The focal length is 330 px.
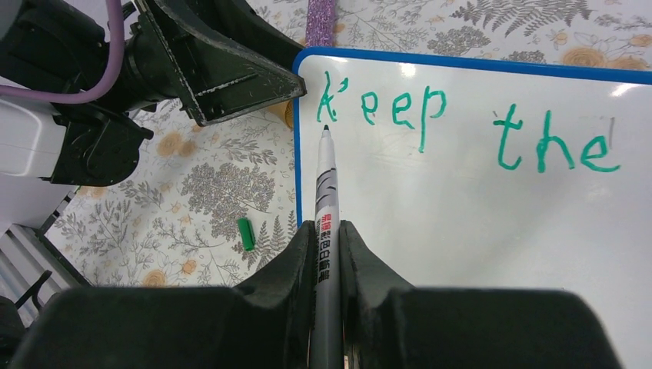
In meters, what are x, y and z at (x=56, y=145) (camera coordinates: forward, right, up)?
(0.260, -0.216, 0.034)

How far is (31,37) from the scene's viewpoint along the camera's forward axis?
0.225 m

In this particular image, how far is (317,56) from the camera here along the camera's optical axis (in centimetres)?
24.9

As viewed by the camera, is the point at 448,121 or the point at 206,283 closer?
the point at 448,121

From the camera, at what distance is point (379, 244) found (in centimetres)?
29.3

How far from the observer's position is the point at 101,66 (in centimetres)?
25.8

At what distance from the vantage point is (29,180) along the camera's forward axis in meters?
0.569

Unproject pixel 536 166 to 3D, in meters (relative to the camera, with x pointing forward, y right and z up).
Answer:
(0.204, 0.128, 0.014)

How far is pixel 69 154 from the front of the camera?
269mm

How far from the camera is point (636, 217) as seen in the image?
0.189m

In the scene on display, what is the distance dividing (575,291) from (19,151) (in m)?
0.412

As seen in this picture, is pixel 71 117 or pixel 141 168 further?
pixel 141 168

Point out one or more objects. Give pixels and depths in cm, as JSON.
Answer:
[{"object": "whiteboard", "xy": [461, 231], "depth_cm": 24.8}, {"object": "marker", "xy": [326, 193], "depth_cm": 14.4}]

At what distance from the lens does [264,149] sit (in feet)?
1.503

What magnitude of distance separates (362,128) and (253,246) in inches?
8.65

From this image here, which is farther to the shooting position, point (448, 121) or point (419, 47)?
point (419, 47)

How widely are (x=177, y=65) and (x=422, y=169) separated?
0.617ft

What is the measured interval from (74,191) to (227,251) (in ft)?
1.253
